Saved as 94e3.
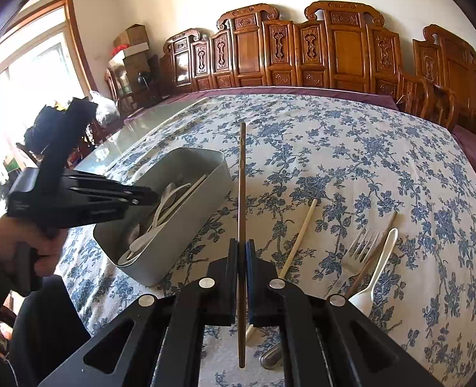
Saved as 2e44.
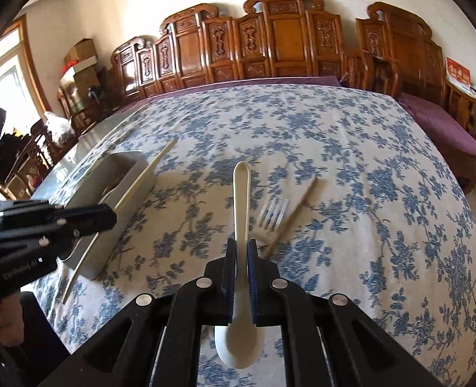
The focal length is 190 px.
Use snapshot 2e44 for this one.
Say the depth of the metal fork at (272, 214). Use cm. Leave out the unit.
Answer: 21.4
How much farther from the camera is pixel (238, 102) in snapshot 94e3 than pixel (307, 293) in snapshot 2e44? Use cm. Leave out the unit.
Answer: 53.4
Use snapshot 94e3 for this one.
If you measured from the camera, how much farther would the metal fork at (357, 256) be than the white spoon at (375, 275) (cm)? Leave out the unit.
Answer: 2.9
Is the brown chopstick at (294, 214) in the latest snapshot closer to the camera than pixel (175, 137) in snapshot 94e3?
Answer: Yes.
